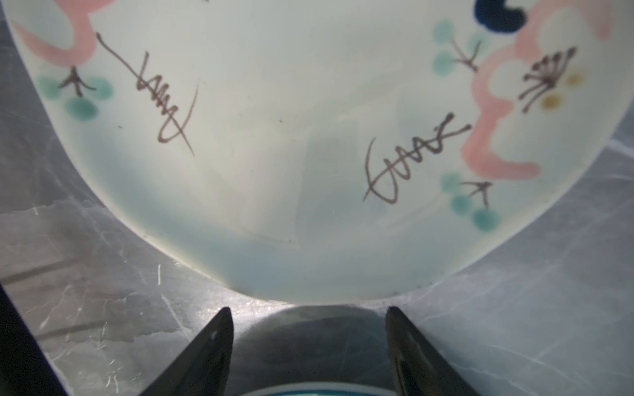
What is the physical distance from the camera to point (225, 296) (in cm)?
11.7

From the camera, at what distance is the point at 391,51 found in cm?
8.0

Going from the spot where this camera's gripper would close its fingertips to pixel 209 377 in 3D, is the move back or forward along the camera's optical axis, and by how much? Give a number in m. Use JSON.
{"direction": "back", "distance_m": 0.018}

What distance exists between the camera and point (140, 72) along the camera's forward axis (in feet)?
0.281

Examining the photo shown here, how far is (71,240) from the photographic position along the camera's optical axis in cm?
11.7

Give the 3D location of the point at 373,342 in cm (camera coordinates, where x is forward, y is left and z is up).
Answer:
(11.5, -3.3, -7.3)

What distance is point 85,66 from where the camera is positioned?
8.2cm

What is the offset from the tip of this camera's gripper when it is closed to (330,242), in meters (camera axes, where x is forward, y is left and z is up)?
(0.000, -0.010, 0.030)

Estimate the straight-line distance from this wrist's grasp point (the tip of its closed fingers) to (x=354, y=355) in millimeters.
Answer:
46

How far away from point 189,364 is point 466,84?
0.123m

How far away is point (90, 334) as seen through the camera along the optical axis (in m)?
0.130

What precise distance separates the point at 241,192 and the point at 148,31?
0.065 metres

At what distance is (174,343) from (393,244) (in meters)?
0.132

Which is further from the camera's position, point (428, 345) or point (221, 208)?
point (221, 208)

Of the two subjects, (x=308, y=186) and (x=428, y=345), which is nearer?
(x=428, y=345)

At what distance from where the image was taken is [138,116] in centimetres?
8.8

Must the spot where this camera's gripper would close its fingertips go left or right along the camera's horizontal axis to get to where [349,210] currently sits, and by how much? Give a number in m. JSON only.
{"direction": "right", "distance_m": 0.017}

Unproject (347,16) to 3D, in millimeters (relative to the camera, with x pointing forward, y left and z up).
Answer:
(79, -14, 58)

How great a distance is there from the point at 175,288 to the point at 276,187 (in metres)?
0.080

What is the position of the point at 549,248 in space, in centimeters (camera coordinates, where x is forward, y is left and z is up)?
(9.8, -10.6, -2.3)

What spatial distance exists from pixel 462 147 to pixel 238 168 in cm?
8.7

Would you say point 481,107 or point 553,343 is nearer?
point 481,107

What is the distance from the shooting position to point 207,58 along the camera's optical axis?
0.279ft

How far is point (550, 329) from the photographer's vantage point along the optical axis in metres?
0.106
